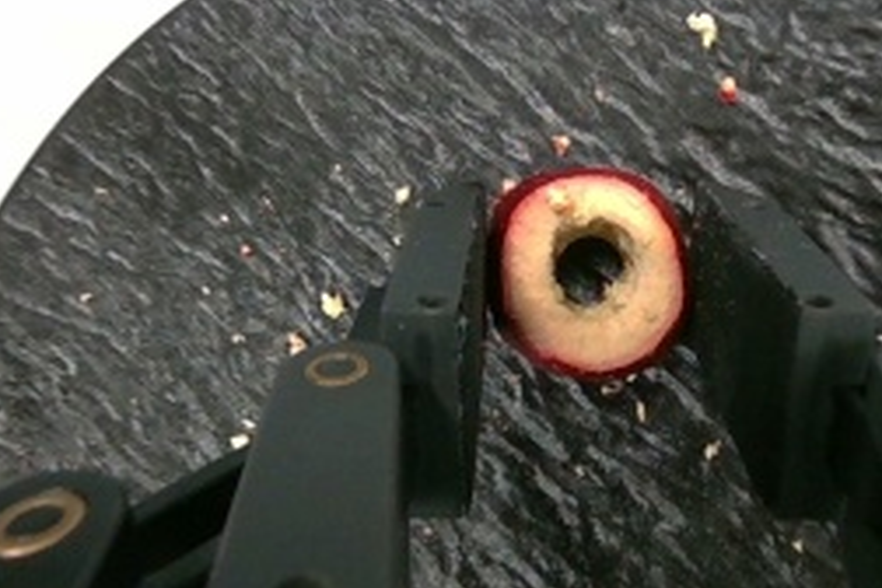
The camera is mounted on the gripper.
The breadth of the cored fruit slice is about 0.022m.
